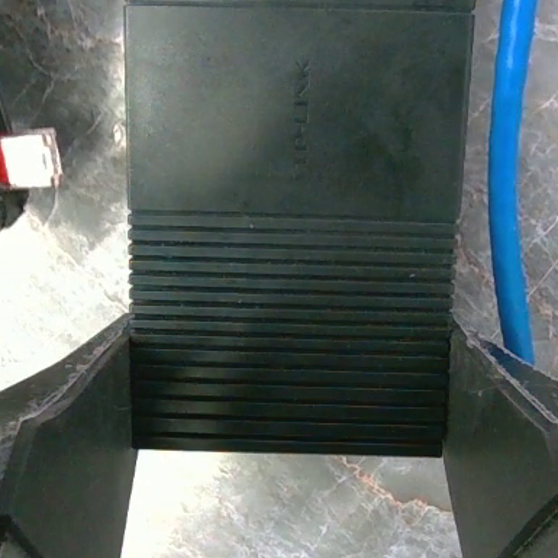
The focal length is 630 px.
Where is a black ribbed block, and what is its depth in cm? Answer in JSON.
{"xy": [299, 5], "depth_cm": 11.7}
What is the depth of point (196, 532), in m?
0.171
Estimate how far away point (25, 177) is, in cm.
13.7
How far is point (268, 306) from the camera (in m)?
0.126
